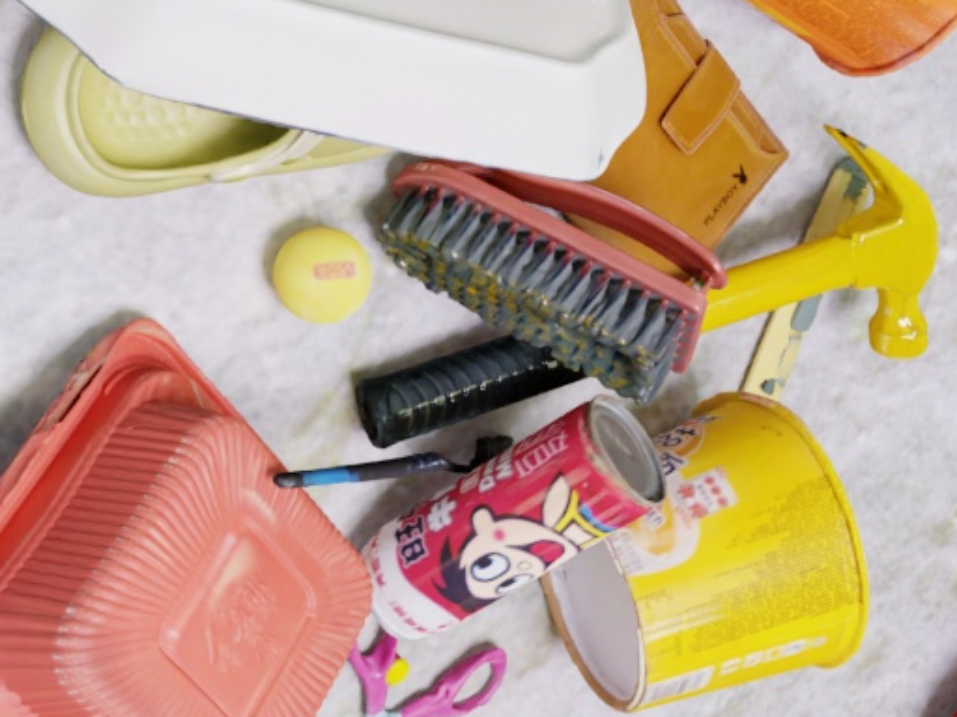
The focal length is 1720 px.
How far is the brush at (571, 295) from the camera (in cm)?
72.1
